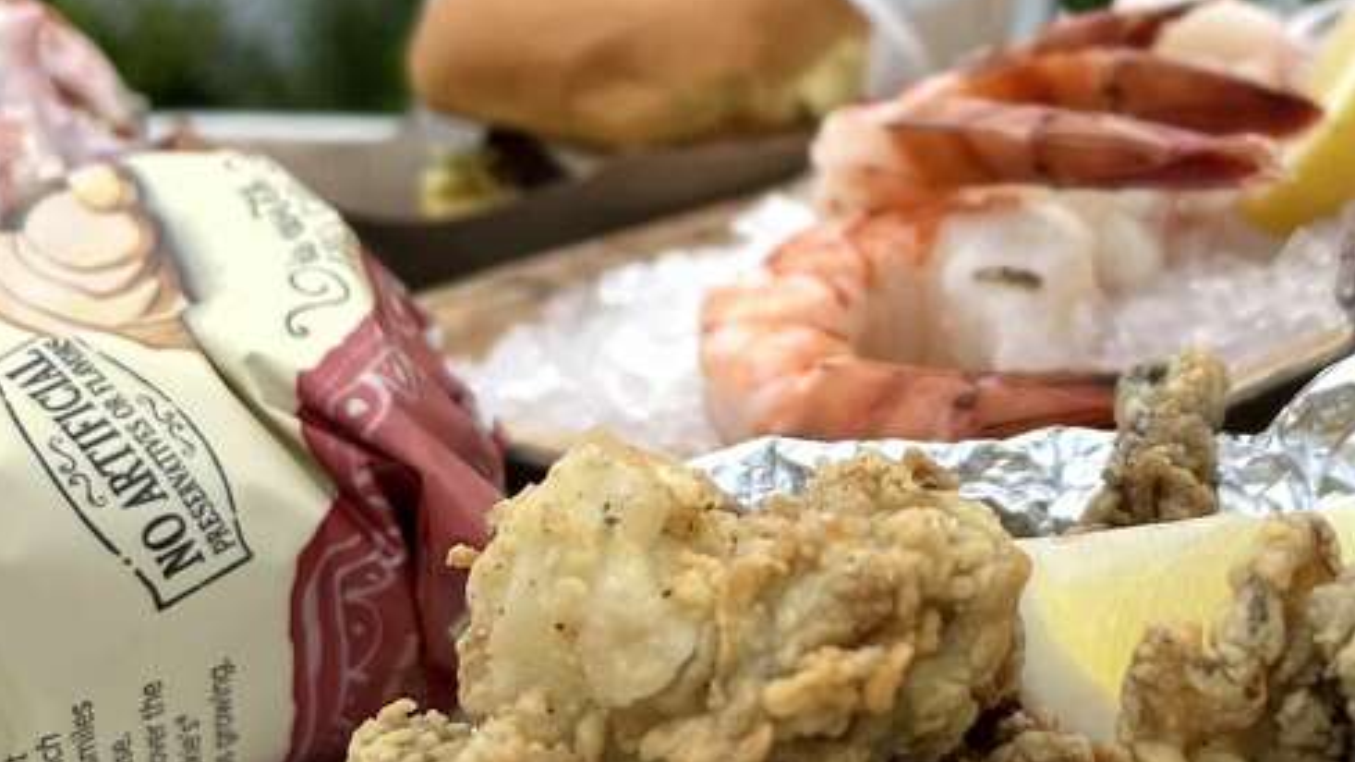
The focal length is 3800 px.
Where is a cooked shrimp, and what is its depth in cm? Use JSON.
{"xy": [1062, 120], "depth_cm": 57.4}
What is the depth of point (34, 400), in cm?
46.0
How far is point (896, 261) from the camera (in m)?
0.562
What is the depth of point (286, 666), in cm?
45.4
